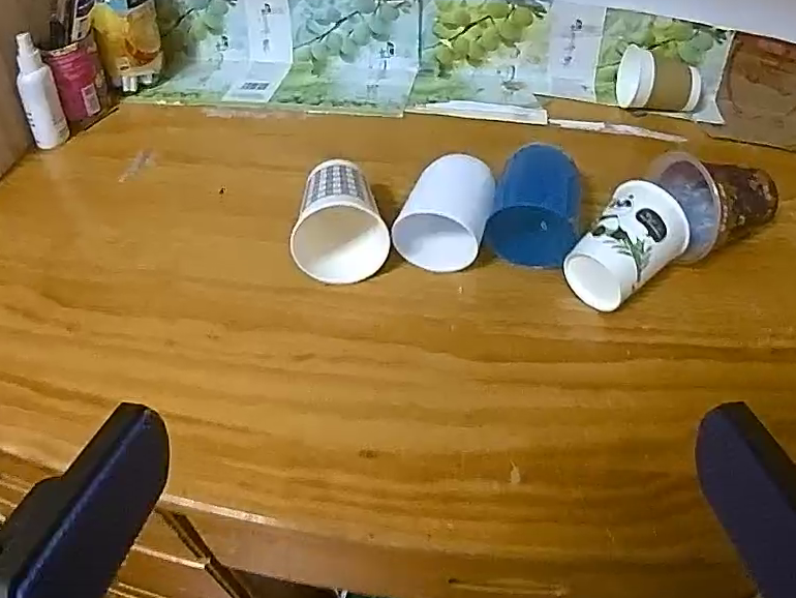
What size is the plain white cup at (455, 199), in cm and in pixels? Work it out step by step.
Physical size ≈ 9.8 cm
Edge pixels: (422, 267), (476, 158)
Apparent size = sqrt((476 - 422)^2 + (267 - 158)^2) = 122 px
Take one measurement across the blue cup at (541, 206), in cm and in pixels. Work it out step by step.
Physical size ≈ 6.6 cm
Edge pixels: (494, 195), (577, 215)
Apparent size = sqrt((577 - 494)^2 + (215 - 195)^2) = 85 px
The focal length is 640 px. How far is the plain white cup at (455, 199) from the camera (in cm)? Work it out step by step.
Distance from the camera = focal length * physical size / apparent size = 640 * 9.8 / 122 = 51.4 cm
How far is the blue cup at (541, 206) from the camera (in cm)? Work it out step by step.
Distance from the camera = focal length * physical size / apparent size = 640 * 6.6 / 85 = 49.7 cm
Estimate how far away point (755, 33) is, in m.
0.652
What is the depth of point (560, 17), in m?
0.683
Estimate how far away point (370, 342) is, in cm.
44.1
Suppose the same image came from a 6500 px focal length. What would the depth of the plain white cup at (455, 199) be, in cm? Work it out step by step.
Distance from the camera = focal length * physical size / apparent size = 6500 * 9.8 / 122 = 522.1 cm
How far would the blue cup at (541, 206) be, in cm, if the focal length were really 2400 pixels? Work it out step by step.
Distance from the camera = focal length * physical size / apparent size = 2400 * 6.6 / 85 = 186.4 cm
